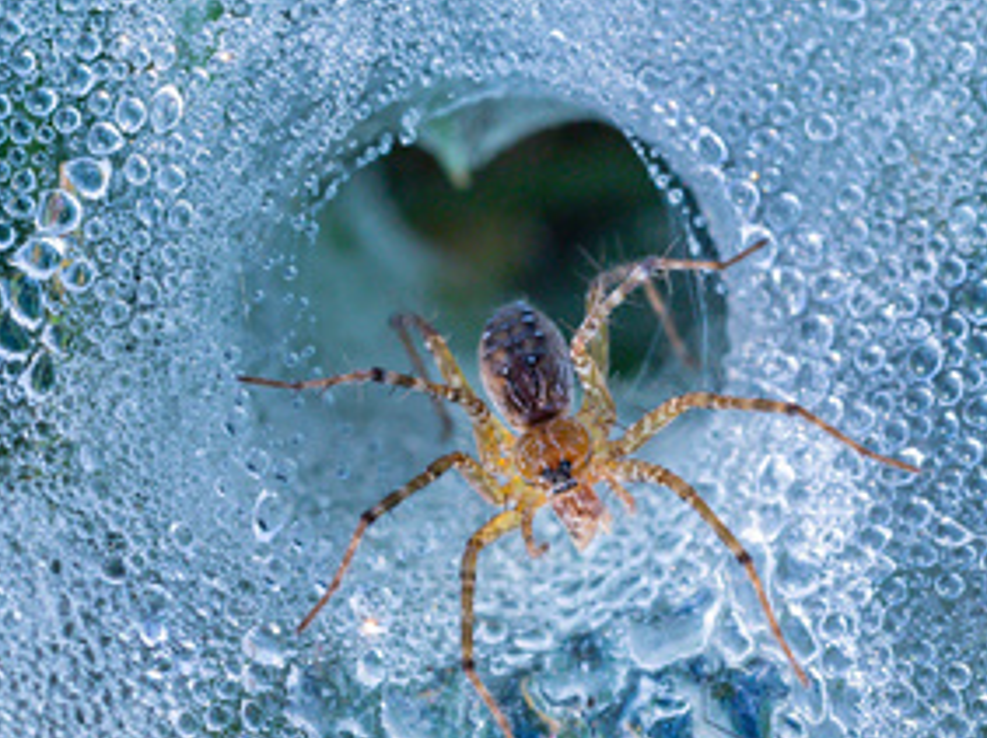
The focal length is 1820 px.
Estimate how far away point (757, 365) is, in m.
0.09
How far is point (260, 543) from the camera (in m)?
0.09
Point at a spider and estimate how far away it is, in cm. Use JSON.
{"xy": [554, 442], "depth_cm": 9.5}
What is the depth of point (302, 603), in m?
0.09
